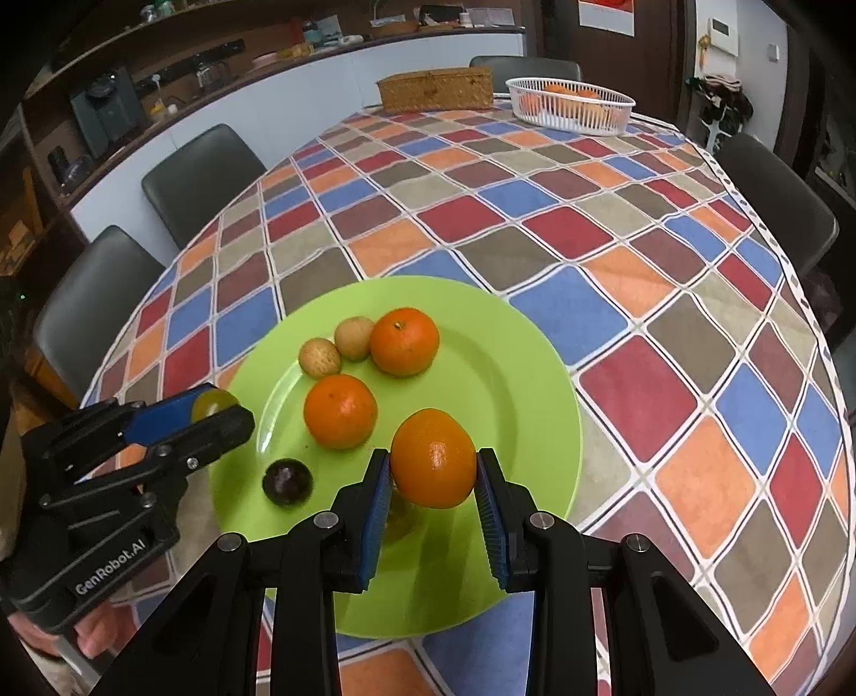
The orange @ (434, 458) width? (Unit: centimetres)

3.0 centimetres

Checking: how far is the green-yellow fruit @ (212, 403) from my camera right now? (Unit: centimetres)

13.1 centimetres

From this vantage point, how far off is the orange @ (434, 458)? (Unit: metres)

0.106 metres

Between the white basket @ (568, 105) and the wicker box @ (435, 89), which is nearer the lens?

the white basket

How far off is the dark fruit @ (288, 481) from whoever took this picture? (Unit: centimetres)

15.4 centimetres

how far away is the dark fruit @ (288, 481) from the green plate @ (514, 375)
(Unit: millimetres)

137 millimetres

